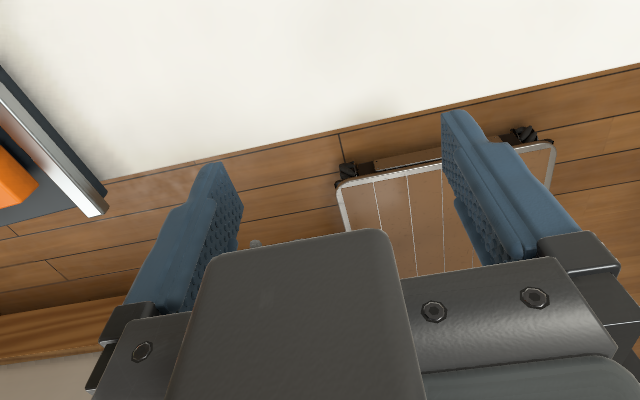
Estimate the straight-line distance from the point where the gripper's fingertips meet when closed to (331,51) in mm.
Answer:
60

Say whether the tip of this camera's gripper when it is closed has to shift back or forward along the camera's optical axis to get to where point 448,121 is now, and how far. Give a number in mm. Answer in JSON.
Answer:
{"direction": "back", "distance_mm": 22}

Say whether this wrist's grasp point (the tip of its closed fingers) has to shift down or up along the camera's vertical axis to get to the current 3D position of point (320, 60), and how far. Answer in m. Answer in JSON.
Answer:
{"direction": "up", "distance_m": 0.054}

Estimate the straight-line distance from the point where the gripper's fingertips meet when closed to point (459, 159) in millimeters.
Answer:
57

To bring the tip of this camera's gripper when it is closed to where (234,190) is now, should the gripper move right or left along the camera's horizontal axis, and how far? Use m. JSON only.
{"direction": "left", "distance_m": 0.046}

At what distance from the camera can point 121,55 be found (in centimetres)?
17.5

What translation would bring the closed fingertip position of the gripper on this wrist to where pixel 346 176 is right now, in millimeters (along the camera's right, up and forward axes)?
(70, 51, 846)

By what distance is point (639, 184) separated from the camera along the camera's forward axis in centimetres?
112.5

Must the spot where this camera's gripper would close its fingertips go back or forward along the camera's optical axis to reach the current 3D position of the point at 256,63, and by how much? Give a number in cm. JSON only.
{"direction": "forward", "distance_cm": 2.1}

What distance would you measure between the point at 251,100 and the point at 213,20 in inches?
1.64

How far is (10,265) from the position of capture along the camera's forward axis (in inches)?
53.58

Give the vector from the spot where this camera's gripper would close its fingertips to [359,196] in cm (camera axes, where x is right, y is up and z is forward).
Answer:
(10.4, -0.6, 81.6)

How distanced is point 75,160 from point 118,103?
0.160ft

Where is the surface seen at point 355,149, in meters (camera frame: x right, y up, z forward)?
(0.105, 0.150, 1.040)

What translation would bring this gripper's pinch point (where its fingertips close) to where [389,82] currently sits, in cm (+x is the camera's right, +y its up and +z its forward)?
(3.1, 4.6, 2.7)

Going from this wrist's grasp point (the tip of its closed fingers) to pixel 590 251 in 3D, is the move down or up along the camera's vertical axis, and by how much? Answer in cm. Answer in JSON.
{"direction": "down", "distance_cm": 2.7}

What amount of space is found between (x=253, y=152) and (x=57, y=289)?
1.108m

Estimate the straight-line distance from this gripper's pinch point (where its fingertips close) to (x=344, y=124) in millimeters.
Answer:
51

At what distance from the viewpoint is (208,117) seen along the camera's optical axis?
0.197 meters

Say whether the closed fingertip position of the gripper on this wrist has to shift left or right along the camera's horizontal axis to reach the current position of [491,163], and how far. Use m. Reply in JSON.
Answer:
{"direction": "right", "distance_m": 0.047}
